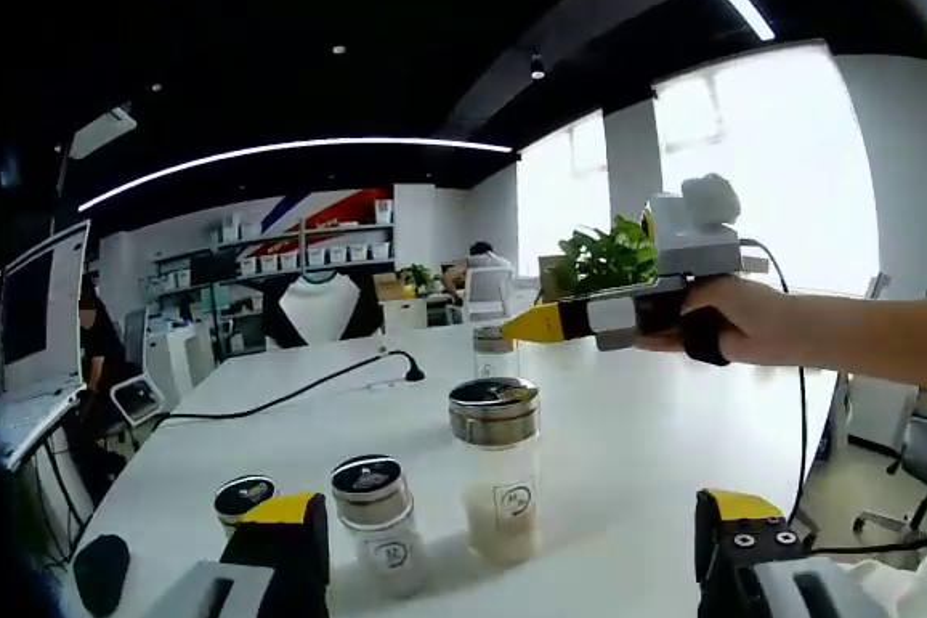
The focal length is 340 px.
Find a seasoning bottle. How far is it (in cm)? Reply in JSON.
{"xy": [494, 411], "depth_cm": 17.5}
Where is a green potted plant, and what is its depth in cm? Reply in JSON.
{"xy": [619, 256], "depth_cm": 88.9}
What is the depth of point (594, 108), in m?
2.670
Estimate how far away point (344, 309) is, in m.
1.126
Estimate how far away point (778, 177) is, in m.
1.518
